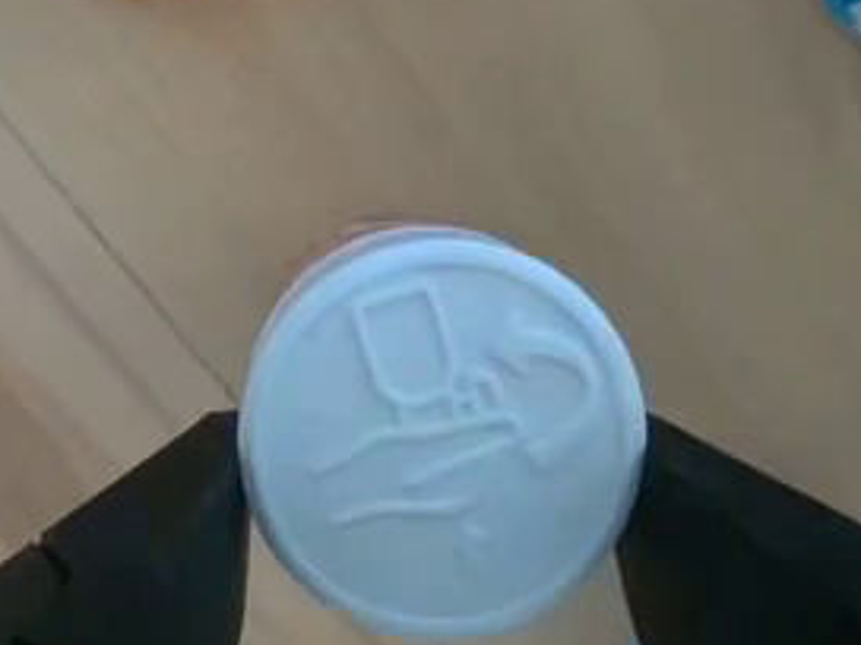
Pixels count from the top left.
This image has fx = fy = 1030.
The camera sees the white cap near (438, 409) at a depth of 9.4 centimeters.
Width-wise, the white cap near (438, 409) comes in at 3.8 centimeters.
